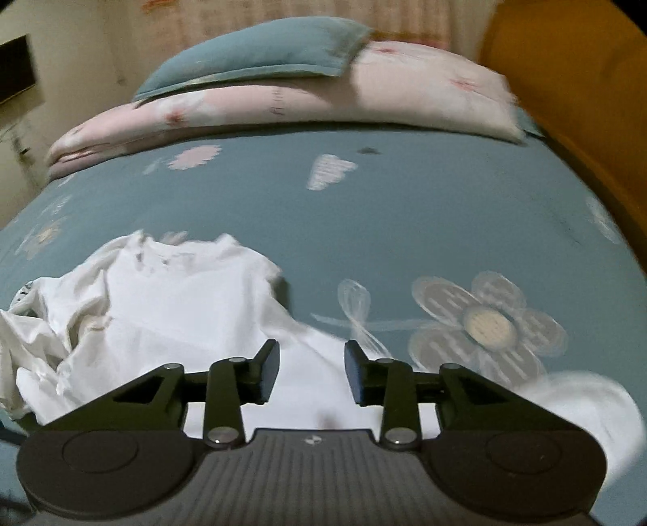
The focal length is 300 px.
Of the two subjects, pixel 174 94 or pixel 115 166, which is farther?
pixel 115 166

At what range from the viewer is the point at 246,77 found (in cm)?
62.2

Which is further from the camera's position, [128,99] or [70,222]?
[128,99]

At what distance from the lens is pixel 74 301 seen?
33.9cm

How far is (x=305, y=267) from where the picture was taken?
1.090 ft

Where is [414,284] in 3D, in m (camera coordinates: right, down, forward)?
(0.100, 0.006, 0.293)

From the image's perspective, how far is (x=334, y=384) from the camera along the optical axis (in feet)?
0.75

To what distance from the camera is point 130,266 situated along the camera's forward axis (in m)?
0.38

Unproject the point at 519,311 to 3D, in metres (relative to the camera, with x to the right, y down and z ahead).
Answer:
(0.201, 0.032, 0.246)

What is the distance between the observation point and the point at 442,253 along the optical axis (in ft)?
1.04

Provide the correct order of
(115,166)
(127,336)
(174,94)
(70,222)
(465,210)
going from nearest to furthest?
(127,336)
(465,210)
(70,222)
(174,94)
(115,166)

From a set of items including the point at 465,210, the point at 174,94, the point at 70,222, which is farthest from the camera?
the point at 174,94

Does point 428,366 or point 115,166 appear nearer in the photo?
point 428,366

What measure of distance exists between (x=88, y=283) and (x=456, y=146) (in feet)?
2.32

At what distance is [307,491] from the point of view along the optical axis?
1.68 inches

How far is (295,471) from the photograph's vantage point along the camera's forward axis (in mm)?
48

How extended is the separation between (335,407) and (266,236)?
0.24 m

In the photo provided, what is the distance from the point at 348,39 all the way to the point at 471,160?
44.3 centimetres

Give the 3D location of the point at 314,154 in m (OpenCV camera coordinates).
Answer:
(-0.001, -0.240, 0.550)

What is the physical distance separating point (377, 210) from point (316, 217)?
82 millimetres

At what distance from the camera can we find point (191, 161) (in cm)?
64.7

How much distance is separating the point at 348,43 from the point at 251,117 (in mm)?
315

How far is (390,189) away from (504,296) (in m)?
0.23
